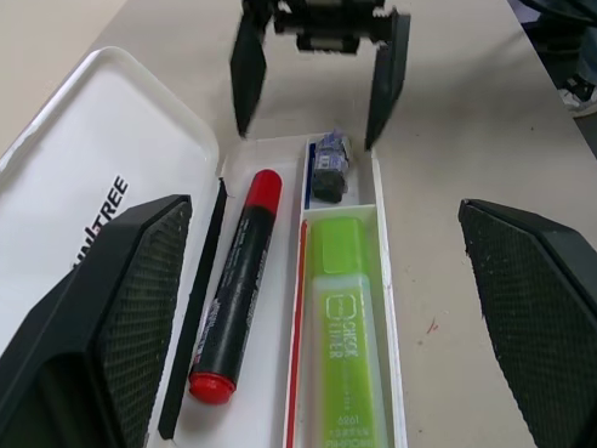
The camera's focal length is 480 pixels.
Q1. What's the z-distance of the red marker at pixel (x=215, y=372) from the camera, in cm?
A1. 19

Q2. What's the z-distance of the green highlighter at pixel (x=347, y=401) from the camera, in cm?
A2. 18

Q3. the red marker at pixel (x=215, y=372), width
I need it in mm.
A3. 18

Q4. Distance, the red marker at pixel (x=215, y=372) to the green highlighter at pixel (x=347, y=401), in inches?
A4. 2

